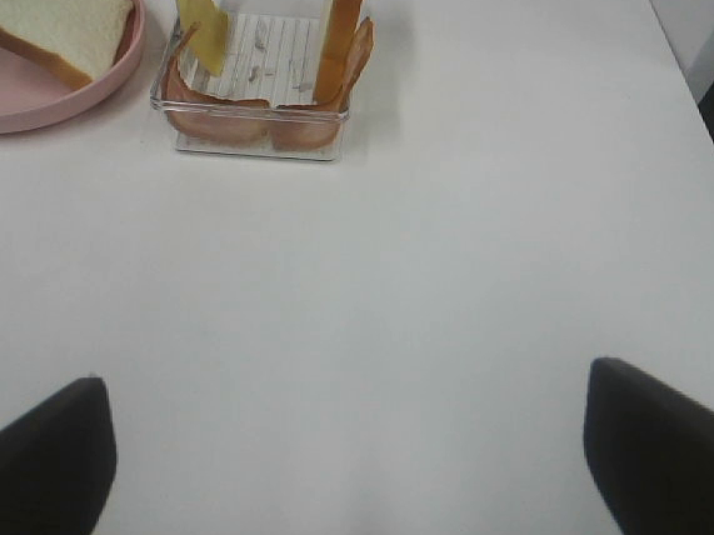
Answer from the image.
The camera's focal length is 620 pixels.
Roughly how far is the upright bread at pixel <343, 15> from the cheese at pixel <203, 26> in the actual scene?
Roughly 0.13 m.
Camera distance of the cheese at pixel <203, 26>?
Roughly 0.48 m.
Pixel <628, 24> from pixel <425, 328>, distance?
Roughly 0.38 m.
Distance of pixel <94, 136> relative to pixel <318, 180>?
Roughly 0.16 m.
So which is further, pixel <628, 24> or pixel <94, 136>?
Pixel <628, 24>.
